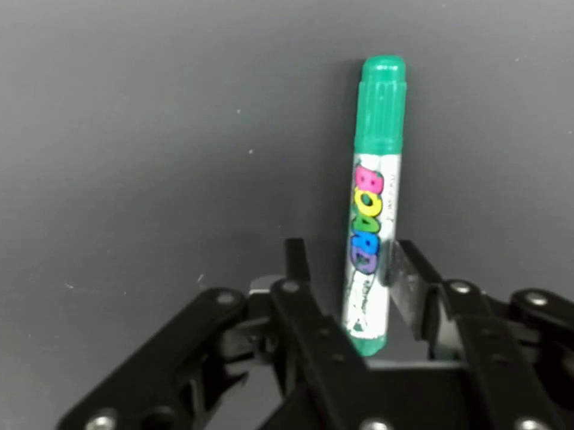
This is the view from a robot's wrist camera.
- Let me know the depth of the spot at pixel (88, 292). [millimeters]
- 196 millimeters
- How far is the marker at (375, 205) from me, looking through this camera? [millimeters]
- 167 millimeters
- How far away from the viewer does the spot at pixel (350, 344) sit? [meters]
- 0.095 meters
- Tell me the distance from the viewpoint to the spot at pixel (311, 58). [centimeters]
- 16.4 centimeters
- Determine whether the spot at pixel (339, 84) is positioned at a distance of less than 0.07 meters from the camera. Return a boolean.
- false
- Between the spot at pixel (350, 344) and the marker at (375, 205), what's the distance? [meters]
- 0.081 meters
